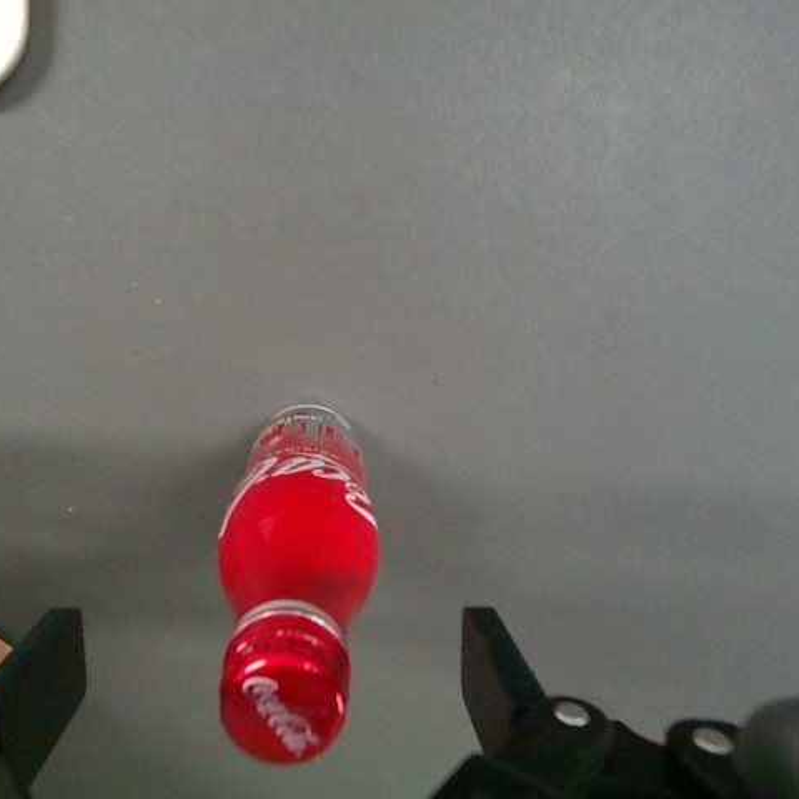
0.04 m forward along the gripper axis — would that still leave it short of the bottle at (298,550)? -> no
